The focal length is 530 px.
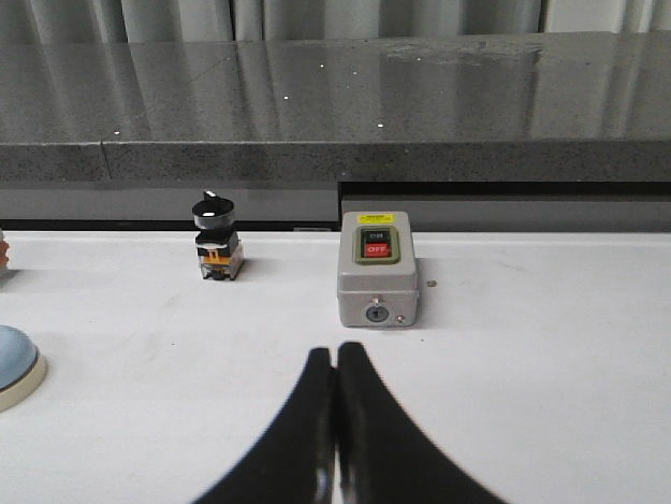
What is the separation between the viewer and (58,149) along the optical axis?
0.500 m

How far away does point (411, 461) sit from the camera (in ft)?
0.233

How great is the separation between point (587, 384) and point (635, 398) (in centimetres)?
2.7

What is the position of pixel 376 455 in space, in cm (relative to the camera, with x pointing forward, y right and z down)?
(7.3, 0.6, 2.7)

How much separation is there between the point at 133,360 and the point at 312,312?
5.33 inches

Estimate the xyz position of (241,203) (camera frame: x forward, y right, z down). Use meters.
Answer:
(0.534, -0.096, -0.049)

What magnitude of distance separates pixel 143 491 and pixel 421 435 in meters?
0.259

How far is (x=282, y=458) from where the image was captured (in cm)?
7.2

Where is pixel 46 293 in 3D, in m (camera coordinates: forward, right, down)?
(0.453, -0.246, 0.036)

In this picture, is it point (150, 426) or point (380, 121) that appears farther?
point (380, 121)

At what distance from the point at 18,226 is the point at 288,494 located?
60.1 centimetres

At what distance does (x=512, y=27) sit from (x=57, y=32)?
3.006 ft

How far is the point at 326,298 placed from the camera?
435 mm

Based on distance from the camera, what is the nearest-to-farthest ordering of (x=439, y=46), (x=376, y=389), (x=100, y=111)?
(x=376, y=389) → (x=100, y=111) → (x=439, y=46)

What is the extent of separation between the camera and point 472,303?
42.1cm

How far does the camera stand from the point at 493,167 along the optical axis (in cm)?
47.3

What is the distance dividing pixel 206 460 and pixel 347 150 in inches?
11.23

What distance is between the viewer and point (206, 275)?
46.1 cm

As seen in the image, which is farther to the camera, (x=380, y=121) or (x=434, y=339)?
(x=380, y=121)

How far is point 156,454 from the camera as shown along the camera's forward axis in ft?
1.013

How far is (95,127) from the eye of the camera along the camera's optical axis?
539 millimetres

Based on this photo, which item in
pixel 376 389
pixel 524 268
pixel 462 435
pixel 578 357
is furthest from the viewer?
pixel 524 268

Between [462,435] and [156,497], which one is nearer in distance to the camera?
[156,497]
